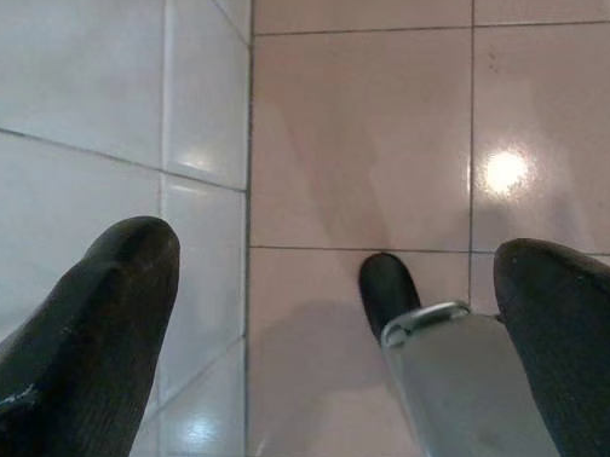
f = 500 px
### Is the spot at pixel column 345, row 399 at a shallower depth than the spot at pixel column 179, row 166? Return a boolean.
false

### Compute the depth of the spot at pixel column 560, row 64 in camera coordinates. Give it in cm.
Close to 62.7 cm.

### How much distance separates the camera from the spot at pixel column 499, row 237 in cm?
It's roughly 65.1 cm from the lens.

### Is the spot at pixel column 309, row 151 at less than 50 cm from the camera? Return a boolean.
false

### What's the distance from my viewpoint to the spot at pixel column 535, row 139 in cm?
Depth: 63.6 cm.

